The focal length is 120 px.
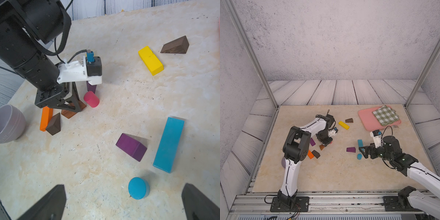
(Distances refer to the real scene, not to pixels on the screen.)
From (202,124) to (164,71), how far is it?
0.469 ft

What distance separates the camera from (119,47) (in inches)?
16.14

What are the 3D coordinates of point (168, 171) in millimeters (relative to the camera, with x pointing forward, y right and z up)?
(184, 95, -92)

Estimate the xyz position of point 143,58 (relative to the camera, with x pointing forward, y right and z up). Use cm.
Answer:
(31.7, 8.9, 12.3)

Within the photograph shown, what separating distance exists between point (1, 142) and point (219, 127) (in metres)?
0.528

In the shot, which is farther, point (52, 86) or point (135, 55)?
point (135, 55)

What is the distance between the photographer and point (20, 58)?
219 mm

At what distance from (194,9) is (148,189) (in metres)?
0.445

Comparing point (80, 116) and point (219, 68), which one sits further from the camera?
point (80, 116)

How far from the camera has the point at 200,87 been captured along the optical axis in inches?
9.04

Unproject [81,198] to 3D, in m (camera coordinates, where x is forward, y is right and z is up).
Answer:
(0.245, -0.055, -0.165)

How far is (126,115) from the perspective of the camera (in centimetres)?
28.2

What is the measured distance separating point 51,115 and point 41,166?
0.138m

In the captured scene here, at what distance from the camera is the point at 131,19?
450 mm

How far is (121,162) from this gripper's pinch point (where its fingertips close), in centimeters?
15.4

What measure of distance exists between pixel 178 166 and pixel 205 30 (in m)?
0.310

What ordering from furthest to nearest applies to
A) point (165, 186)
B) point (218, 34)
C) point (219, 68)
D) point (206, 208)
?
point (218, 34) > point (219, 68) > point (165, 186) > point (206, 208)

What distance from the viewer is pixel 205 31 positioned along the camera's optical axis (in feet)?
0.931

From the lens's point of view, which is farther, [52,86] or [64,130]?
[64,130]

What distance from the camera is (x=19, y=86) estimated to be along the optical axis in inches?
25.88

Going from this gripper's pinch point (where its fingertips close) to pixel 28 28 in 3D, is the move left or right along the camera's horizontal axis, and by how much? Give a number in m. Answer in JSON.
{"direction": "left", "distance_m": 0.126}

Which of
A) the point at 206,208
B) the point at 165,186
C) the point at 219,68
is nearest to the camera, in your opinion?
the point at 206,208

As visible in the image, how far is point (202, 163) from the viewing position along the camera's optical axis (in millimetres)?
176

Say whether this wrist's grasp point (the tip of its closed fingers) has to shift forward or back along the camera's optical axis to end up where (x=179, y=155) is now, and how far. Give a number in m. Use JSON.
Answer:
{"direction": "forward", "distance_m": 0.105}

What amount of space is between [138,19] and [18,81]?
1.968ft

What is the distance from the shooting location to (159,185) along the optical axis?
0.192m

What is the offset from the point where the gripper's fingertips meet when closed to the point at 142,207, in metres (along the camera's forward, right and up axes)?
(0.098, 0.042, -0.094)
